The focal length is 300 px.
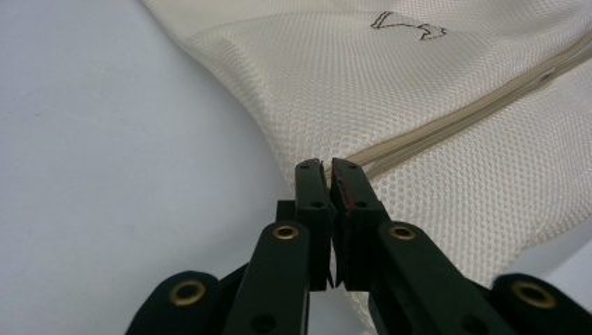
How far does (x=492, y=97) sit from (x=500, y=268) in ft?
0.411

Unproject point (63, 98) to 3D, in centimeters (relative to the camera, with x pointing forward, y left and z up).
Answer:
(23.6, 18.2, 5.4)

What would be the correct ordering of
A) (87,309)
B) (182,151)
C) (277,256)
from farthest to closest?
(182,151) → (87,309) → (277,256)

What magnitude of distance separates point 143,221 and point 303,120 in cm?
11.8

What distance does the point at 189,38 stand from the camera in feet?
0.876

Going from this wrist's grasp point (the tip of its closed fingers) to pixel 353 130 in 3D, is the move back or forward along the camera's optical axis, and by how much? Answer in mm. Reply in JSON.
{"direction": "forward", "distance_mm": 60}

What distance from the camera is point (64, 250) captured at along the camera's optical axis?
0.577 feet

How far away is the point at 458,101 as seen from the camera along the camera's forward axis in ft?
0.672

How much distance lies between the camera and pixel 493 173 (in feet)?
0.610

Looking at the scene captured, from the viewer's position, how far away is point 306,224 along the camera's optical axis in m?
0.080

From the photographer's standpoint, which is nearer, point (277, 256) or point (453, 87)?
point (277, 256)

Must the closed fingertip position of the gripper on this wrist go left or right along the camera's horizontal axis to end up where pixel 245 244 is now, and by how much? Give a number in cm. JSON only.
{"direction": "left", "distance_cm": 4.1}

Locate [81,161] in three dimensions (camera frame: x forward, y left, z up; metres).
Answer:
(0.208, 0.149, 0.005)

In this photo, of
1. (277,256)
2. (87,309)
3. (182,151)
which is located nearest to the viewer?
(277,256)

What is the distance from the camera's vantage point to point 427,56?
0.784ft

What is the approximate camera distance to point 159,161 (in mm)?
213

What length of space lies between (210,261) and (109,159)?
0.105 metres

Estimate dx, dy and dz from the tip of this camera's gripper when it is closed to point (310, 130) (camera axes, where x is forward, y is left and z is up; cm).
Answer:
(5.9, 0.1, 2.9)

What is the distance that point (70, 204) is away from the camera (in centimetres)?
19.1

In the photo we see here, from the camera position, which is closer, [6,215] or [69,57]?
[6,215]

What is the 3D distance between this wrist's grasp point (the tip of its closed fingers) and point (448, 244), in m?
0.090

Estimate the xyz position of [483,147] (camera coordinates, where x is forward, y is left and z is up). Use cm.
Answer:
(19.4, -12.1, 1.3)

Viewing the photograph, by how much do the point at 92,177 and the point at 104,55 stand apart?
0.421ft

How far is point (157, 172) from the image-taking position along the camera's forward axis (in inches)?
8.20

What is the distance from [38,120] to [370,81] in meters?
0.245

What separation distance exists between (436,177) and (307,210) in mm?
123

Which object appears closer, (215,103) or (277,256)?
(277,256)
